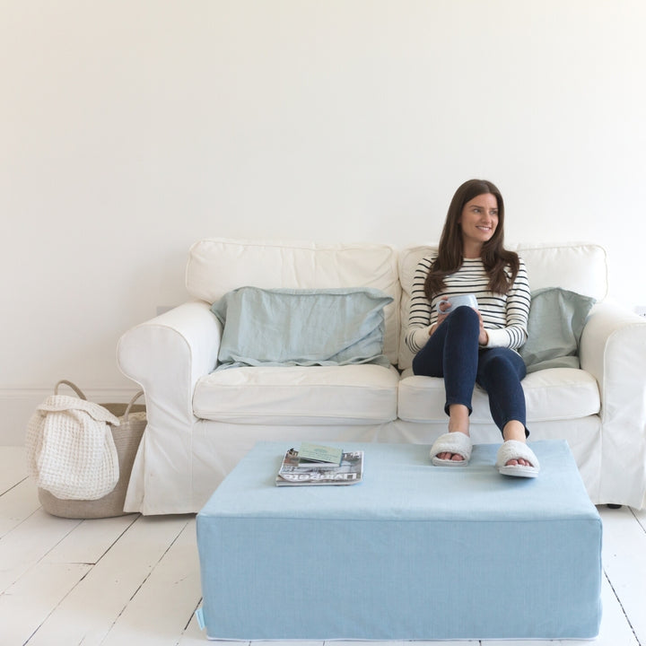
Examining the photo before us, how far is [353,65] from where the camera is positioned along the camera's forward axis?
3262 mm

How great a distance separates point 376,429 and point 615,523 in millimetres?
778

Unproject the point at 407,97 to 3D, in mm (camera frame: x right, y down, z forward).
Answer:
(343, -914, 3262)

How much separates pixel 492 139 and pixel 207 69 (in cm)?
120

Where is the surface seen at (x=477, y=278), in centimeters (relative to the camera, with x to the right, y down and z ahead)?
(55, -16, 285)

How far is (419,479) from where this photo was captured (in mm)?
1974

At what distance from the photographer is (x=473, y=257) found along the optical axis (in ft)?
9.59

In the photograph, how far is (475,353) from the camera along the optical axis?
2.40 m

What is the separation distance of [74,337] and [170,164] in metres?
0.87

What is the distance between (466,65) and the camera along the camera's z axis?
10.6ft

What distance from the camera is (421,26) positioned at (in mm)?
3213

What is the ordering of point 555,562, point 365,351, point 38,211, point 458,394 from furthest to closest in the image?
1. point 38,211
2. point 365,351
3. point 458,394
4. point 555,562

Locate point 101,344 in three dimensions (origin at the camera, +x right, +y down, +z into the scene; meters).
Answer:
(-0.97, 0.10, 3.53)

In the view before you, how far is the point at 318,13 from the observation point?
3.24 m

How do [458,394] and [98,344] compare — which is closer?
[458,394]

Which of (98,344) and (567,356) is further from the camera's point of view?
(98,344)

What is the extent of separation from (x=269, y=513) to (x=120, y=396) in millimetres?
1908

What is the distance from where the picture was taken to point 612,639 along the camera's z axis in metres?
1.80

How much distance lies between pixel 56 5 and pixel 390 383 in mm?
2135

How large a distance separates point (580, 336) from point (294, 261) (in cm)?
110

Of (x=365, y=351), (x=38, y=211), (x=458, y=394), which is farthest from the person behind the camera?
(x=38, y=211)

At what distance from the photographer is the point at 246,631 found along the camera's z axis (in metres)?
1.84

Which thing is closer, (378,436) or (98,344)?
(378,436)
